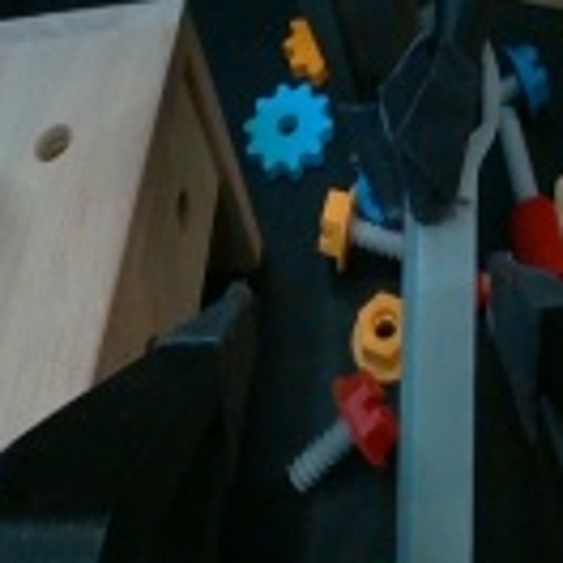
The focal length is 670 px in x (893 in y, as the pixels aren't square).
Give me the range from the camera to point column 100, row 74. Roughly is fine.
About 24 centimetres.
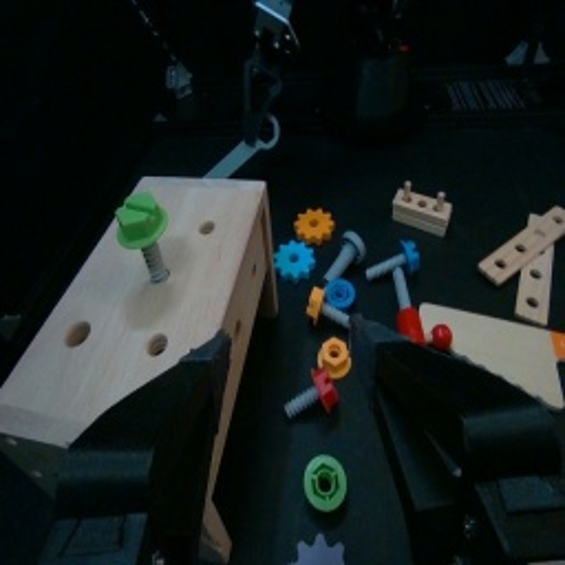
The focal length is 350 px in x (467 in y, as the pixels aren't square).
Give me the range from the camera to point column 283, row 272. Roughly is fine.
About 39 centimetres.
